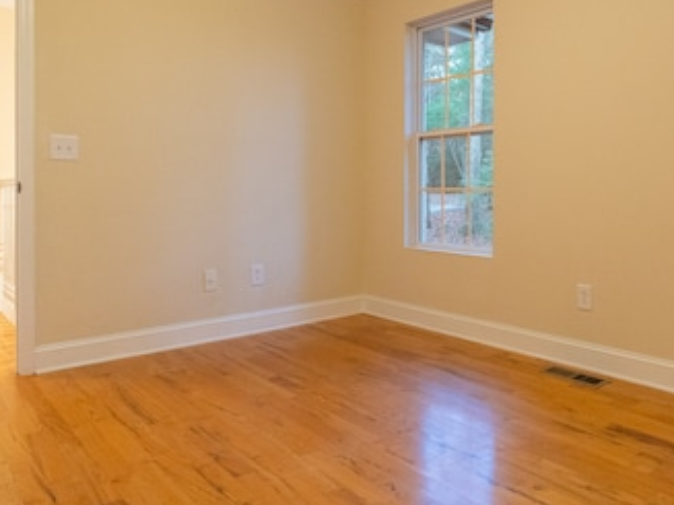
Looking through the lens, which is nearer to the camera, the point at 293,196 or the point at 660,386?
the point at 660,386

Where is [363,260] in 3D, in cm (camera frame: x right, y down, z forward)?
(23, 5, 438)

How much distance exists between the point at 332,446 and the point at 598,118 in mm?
1935

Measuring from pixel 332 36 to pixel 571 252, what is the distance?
232 cm

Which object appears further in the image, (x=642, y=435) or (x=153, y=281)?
(x=153, y=281)

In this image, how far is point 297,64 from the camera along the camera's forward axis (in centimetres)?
396

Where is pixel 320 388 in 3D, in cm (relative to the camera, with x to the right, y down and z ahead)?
(-5, 62, 280)

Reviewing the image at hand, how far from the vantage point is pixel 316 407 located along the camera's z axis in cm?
256

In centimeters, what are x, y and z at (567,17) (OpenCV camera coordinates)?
(119, -121, 278)

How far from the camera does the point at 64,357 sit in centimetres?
333

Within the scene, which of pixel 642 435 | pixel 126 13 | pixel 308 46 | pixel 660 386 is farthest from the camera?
pixel 308 46

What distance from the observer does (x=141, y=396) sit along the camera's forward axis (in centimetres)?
283

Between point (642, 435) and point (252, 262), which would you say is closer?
point (642, 435)

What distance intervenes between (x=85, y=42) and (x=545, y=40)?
94.8 inches

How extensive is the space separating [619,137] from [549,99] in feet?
1.55

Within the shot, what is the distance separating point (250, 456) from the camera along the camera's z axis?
2.14 meters

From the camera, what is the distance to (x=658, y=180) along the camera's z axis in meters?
2.44

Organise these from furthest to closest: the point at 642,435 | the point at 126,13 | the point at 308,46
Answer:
the point at 308,46 > the point at 126,13 > the point at 642,435

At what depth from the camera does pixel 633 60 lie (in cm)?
250

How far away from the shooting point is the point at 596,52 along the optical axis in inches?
105

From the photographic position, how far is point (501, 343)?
3.29 meters

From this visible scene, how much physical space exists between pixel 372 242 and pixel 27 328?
2.11 metres

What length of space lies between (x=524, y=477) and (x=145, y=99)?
2790 mm
